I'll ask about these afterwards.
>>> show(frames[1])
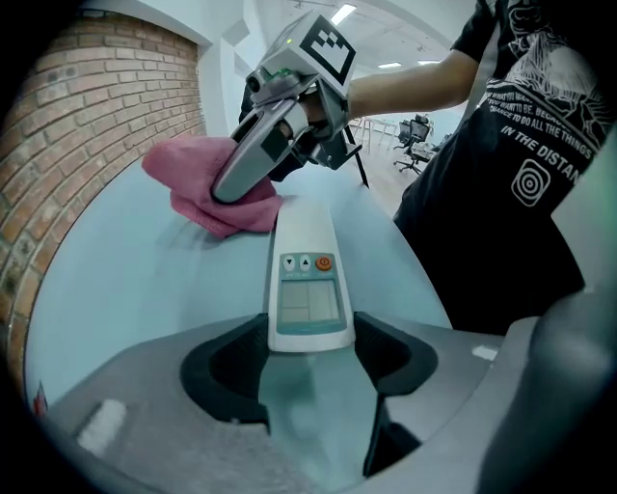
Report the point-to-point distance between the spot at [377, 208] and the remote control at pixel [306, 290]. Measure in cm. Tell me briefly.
Approximately 16.4 cm.
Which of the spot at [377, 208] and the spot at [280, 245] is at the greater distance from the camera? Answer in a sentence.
The spot at [377, 208] is further.
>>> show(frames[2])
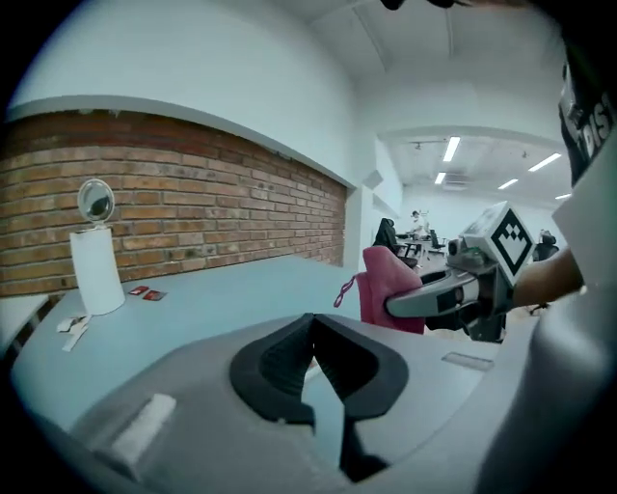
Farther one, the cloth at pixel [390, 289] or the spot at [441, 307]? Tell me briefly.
The cloth at pixel [390, 289], I'd say.
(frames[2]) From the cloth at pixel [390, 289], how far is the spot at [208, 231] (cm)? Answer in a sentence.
I get 73.2 cm.
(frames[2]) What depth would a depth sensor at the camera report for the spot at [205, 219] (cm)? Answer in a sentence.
It's 58.1 cm away.
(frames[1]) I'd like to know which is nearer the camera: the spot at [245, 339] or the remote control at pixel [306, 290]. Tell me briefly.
The spot at [245, 339], by the look of it.
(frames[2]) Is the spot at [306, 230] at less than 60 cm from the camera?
No
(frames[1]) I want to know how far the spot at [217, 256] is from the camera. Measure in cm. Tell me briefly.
Maybe 12.6 cm.
